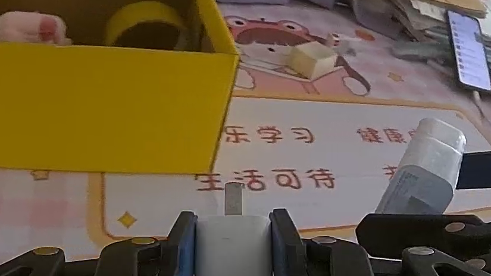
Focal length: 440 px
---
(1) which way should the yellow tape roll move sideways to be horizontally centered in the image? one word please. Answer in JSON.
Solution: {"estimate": "right"}
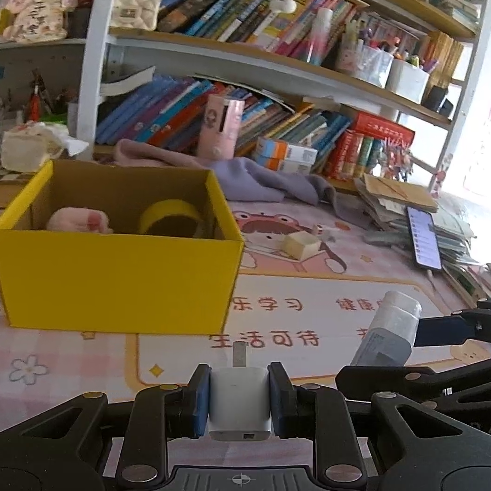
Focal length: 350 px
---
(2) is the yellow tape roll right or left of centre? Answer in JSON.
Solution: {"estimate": "left"}
